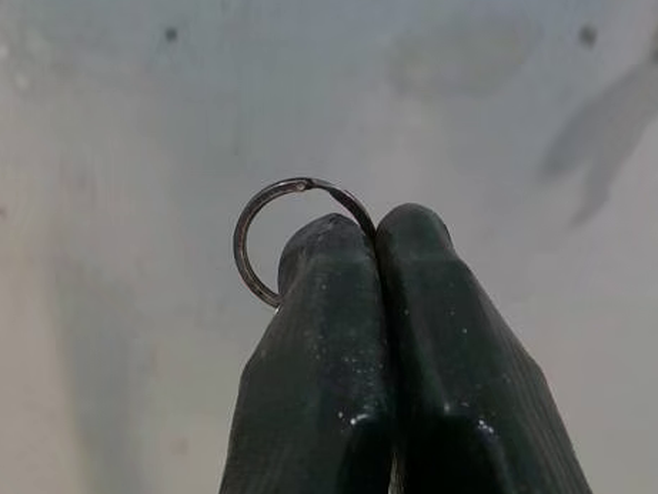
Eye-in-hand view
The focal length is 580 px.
How far away does the spot at pixel x=367, y=240 sit from the point where this was shot (centimeters)? Number only.
Answer: 9.0
Which of the spot at pixel x=256, y=29 and the spot at pixel x=341, y=326 is at the front, depth-wise?
Answer: spot at pixel x=341, y=326
Is the spot at pixel x=201, y=321 further back in the scene than the spot at pixel x=203, y=83? (yes/no)
Answer: yes
Give me the range from the camera to the spot at pixel x=538, y=132. I need it in centimeters. Number only.
Answer: 29.8
Give me the direct distance from the spot at pixel x=367, y=240 to the spot at pixel x=341, y=326. I need it in centimeters. Number only.
Answer: 2.7
What's the z-distance of the spot at pixel x=199, y=163 from the camera (centimeters)? Number only.
Answer: 38.7
